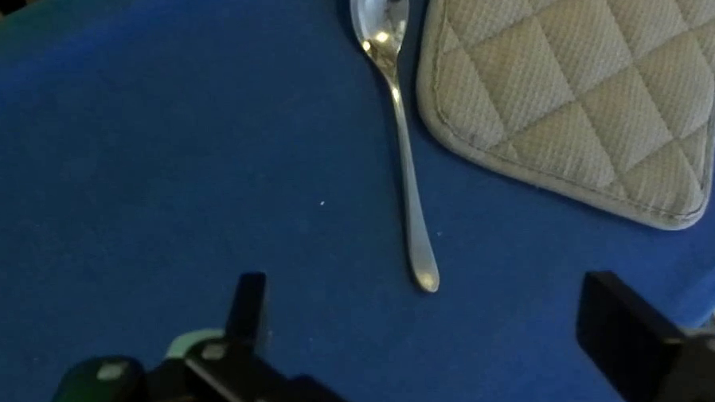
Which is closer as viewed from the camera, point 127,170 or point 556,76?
point 127,170

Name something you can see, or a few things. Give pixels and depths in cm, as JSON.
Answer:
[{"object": "silver spoon", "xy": [400, 120], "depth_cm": 29.5}]

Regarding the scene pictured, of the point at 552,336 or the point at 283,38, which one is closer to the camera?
the point at 283,38

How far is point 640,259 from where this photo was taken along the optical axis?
351 mm

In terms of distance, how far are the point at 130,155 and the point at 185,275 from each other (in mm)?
56

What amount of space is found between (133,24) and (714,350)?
0.774 ft

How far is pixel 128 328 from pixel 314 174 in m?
0.107

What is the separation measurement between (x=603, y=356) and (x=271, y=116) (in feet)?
0.574

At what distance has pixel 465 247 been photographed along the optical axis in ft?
0.997

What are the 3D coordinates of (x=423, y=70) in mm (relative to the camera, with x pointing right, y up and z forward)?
(33, 66, 300)

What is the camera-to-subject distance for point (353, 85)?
0.289m

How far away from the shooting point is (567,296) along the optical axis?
0.326 m

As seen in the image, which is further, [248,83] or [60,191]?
[248,83]

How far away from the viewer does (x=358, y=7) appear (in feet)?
0.960

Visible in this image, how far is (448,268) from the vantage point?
0.298 m

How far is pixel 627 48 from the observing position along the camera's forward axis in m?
0.364

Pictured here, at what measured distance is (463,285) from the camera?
0.985ft

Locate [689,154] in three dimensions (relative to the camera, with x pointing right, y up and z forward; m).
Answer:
(0.203, 0.028, 0.374)
